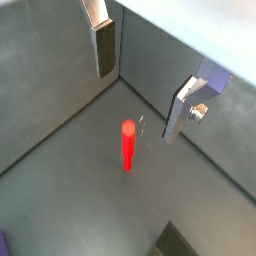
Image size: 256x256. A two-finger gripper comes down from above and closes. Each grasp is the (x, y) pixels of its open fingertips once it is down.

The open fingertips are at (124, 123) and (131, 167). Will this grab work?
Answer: Yes

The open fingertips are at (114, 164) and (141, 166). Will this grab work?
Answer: No

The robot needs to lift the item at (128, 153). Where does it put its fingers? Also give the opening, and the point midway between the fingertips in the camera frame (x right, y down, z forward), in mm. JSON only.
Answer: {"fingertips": [[116, 142], [140, 143]], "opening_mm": 41, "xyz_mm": [6, 18, 264]}

